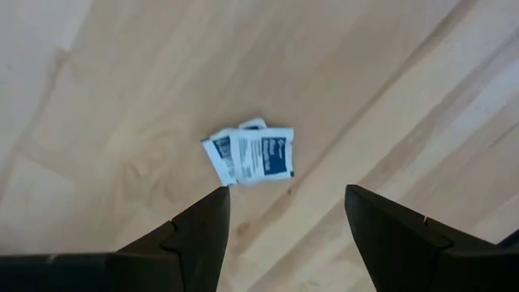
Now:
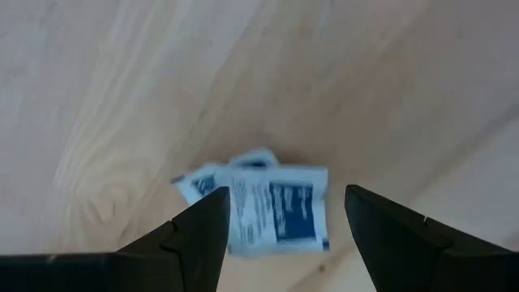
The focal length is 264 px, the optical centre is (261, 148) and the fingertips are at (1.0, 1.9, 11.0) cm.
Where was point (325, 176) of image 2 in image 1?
[293, 131]
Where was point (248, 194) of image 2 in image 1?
[248, 147]
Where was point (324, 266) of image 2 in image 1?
[291, 190]
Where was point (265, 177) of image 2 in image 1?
[259, 135]
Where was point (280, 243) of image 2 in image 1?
[266, 176]
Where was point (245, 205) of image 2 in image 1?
[245, 154]
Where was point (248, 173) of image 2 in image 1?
[249, 134]
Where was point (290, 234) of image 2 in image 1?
[272, 170]
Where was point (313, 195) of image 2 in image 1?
[286, 143]
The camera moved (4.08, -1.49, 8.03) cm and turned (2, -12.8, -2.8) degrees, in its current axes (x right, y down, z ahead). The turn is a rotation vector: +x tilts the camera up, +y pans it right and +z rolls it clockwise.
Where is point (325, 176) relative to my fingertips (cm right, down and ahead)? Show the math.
In image 1: (293, 131)
Lens distortion: small
With the camera's turn undone = (293, 131) rotated by (-2, 12.8, 2.8) degrees = (356, 143)
Shift in y = 143 - 176 = -33 px
Pixels from centre = 143 - 148 = -5 px
Depth = (focal length × move down - pixels from centre × move ahead) / shift = (264 × (-1.49) - (-5) × 8.03) / (-33) = (-393.36 - (-40.15)) / (-33) = -353.21 / (-33) = 10.7 cm
Right of the camera = (x - centre x) × depth / focal length = (325 - 261) × 10.7 / 264 = 2.6 cm
Down from the camera = (y - centre y) × depth / focal length = (176 - 148) × 10.7 / 264 = 1.1 cm
From the fingertips = (right, down, depth) - fingertips = (2.6, 1.1, 10.7) - (1.0, 1.9, 11.0) = (1.6, -0.8, -0.3) cm
Between the fingers? yes
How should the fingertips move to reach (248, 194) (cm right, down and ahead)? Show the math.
In image 1: (248, 147)
Lens distortion: small
With the camera's turn undone = (248, 147) rotated by (-2, 12.8, 2.8) degrees = (307, 157)
Shift in x = 307 - 248 = 59 px
Pixels from centre = 307 - 261 = 46 px
Depth = (focal length × move right - pixels from centre × move ahead) / shift = (264 × 4.08 - 46 × 8.03) / 59 = (1077.12 - 369.38) / 59 = 707.74 / 59 = 12.0 cm
Right of the camera = (x - centre x) × depth / focal length = (248 - 261) × 12.0 / 264 = -0.6 cm
Down from the camera = (y - centre y) × depth / focal length = (194 - 148) × 12.0 / 264 = 2.1 cm
From the fingertips = (right, down, depth) - fingertips = (-0.6, 2.1, 12.0) - (1.0, 1.9, 11.0) = (-1.6, 0.2, 1.0) cm
Between the fingers? maybe
